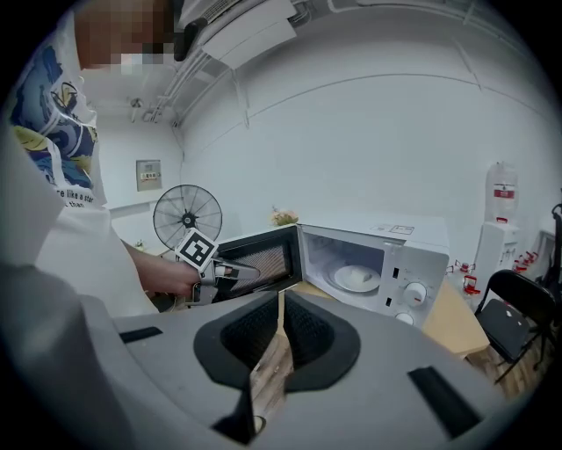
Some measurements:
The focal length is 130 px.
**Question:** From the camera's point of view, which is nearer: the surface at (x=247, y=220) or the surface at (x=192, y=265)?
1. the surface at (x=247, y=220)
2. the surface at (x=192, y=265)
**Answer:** 2.

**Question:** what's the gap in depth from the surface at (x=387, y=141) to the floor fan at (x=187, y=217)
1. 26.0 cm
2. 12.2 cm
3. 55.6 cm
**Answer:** 3.

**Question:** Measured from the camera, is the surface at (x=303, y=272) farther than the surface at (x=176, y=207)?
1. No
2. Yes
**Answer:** 1.

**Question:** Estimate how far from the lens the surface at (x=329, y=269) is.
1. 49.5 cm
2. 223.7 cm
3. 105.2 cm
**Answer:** 1.

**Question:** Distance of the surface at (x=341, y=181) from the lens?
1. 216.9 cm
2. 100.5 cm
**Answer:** 2.

